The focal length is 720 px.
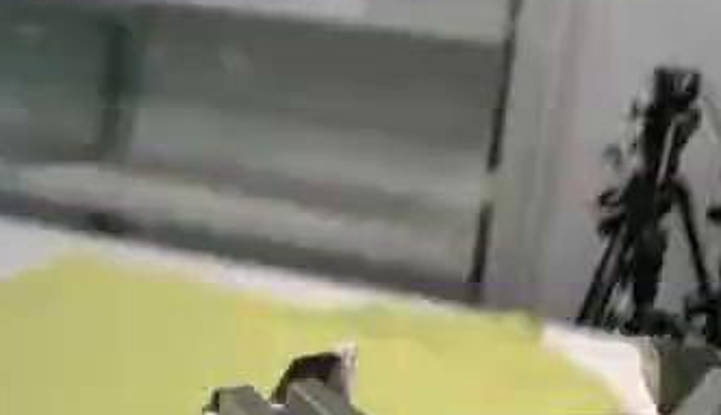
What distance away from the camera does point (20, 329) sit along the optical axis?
42.9 cm

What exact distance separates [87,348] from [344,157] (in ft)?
2.65

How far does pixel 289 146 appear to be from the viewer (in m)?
1.21

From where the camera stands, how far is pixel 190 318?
1.490ft

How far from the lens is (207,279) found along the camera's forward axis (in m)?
0.52

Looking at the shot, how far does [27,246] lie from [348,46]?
2.281 ft

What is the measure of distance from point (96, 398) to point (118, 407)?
0.01m

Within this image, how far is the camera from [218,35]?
1218mm

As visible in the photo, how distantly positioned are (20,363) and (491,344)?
25.7 centimetres

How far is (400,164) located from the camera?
3.823 ft

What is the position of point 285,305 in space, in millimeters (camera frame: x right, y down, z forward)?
(-46, 63, 484)

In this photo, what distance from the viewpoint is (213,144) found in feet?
4.07

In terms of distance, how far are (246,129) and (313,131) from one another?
4.55 inches

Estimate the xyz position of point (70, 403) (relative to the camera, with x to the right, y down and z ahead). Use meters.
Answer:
(-0.132, 0.091, 0.362)

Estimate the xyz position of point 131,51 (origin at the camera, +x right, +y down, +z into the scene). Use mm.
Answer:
(-366, -255, 1256)

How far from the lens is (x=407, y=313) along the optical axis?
0.48 m

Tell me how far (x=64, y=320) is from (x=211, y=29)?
2.798 feet

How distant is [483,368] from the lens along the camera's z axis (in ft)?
1.37
